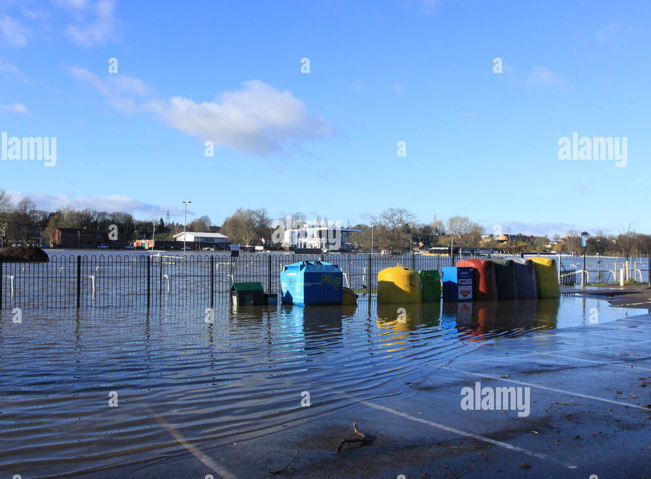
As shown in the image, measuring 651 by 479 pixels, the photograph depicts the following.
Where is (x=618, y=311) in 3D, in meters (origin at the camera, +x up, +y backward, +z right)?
(-2.64, -20.14, 10.68)

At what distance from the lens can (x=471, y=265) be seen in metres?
22.7

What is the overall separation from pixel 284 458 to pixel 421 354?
6324 millimetres

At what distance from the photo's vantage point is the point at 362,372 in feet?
30.2

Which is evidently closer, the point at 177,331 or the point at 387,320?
the point at 177,331

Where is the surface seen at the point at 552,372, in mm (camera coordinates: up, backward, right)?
(-2329, -9570, 3958)

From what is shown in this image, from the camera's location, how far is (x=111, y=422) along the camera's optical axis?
6.23m

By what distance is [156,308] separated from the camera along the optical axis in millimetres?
18976

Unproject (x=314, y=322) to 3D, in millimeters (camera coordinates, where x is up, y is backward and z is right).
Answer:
(-2388, -15441, -306)

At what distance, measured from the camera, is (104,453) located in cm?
528

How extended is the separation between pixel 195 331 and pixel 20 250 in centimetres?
5162

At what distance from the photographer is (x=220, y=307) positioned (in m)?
19.4

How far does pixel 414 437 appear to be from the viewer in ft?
19.5

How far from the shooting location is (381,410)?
23.1ft

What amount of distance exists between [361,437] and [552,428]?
7.63 ft

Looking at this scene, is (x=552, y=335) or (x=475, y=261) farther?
(x=475, y=261)

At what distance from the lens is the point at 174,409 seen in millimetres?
6815

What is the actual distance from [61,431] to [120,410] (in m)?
0.88

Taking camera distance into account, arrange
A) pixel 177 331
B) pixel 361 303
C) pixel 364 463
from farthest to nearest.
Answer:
pixel 361 303 → pixel 177 331 → pixel 364 463

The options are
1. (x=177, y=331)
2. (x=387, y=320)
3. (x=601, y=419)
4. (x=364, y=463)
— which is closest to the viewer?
(x=364, y=463)

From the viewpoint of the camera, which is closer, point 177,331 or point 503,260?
point 177,331

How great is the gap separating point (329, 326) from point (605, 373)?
702 centimetres

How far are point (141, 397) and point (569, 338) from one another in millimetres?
10640
